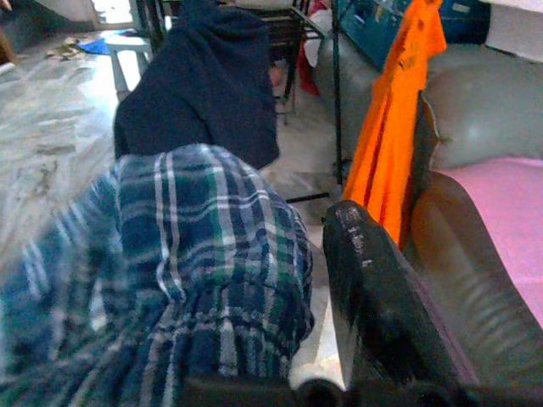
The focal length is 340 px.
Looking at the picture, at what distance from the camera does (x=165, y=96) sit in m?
0.466

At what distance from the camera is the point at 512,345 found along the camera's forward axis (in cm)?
51.9

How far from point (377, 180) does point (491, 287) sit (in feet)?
0.820

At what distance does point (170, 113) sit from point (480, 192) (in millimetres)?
551

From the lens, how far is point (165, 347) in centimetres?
8.3

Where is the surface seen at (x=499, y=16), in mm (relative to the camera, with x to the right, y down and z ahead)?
(538, -431, 818)

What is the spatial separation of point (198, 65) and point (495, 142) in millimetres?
585

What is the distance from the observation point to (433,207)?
2.356ft

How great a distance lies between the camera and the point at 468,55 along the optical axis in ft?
2.658

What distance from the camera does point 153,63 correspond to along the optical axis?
18.09 inches

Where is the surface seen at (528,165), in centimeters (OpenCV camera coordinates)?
(51.9, -6.8, 69.7)

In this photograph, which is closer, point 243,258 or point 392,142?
point 243,258

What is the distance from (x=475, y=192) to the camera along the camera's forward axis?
0.631 m

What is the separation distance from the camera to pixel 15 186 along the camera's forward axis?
1.368m

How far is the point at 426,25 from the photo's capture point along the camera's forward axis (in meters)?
0.576

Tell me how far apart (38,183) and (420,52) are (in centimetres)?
143.7

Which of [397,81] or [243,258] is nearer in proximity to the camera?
[243,258]

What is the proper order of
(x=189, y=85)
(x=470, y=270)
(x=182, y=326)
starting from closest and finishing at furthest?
(x=182, y=326), (x=189, y=85), (x=470, y=270)

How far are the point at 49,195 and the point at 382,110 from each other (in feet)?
4.218

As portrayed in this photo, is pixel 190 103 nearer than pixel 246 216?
No

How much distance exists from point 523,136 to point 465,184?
179mm

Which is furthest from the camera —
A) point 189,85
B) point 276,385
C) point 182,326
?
point 189,85

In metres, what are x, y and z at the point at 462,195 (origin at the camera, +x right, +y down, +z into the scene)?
(0.356, -0.007, 0.642)
